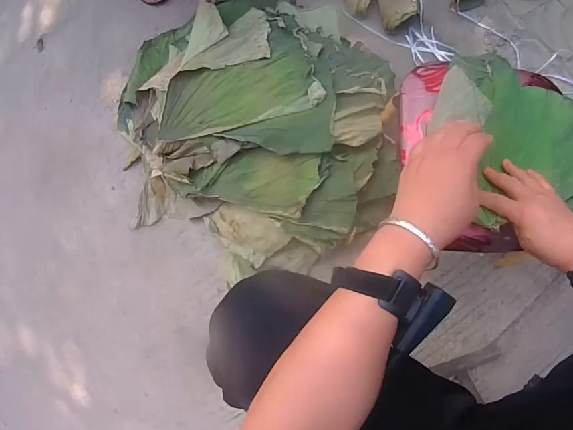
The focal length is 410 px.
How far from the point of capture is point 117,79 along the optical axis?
3.109 feet

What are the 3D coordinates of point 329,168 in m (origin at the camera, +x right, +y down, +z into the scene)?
(0.077, -0.083, 0.728)

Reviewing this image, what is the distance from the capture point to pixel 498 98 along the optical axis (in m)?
0.492

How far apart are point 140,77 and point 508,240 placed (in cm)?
80.6

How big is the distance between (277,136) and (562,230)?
486 mm

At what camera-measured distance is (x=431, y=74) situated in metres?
0.534

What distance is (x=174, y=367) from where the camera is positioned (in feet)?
2.756

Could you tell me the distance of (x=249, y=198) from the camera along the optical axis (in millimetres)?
742

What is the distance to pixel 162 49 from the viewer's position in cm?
87.6

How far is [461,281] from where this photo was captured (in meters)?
0.792

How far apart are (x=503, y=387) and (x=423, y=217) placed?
62.7cm

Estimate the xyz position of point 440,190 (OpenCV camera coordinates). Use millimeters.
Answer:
(137, -22, 349)

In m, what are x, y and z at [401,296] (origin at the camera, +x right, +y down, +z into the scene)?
(0.094, 0.068, 0.326)

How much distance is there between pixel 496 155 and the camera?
1.636ft

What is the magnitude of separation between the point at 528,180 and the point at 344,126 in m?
0.351

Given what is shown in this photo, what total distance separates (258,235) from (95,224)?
41.1 centimetres

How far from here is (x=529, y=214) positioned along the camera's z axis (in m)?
0.405
